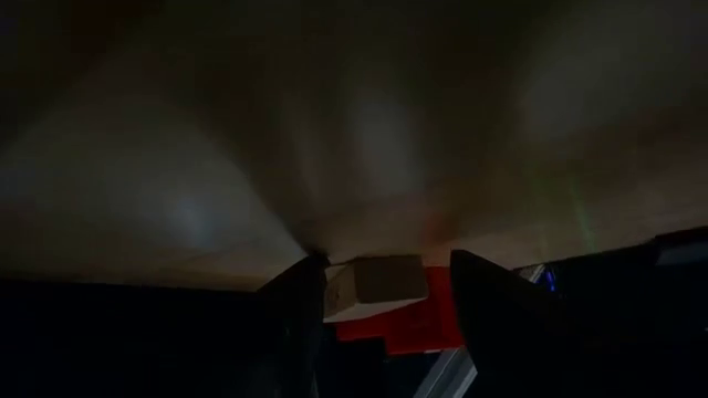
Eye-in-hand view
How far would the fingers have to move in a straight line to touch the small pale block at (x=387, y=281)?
0.8 centimeters
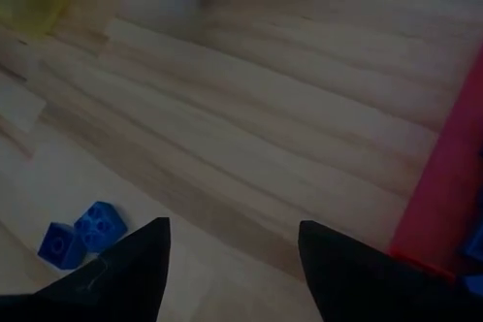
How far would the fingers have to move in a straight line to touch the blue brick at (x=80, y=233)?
20.4 centimeters
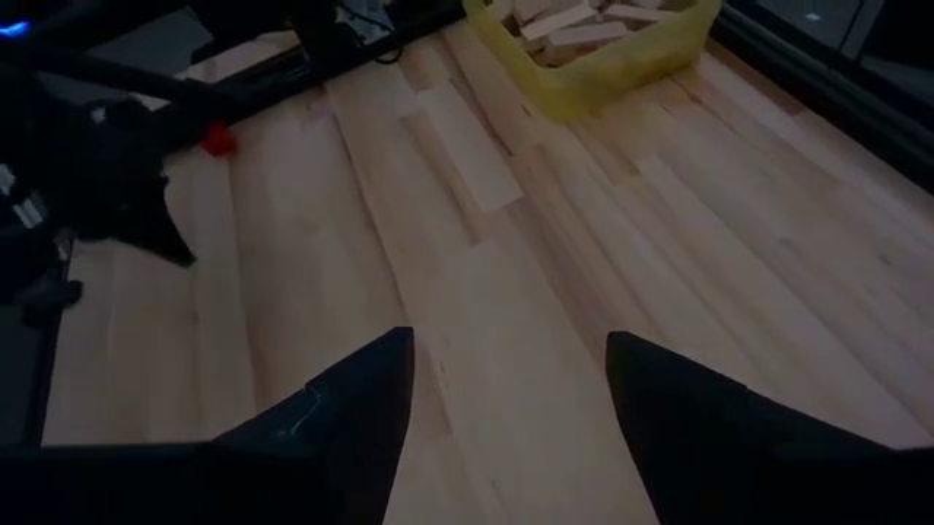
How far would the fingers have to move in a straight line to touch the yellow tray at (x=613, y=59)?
39.1 centimeters
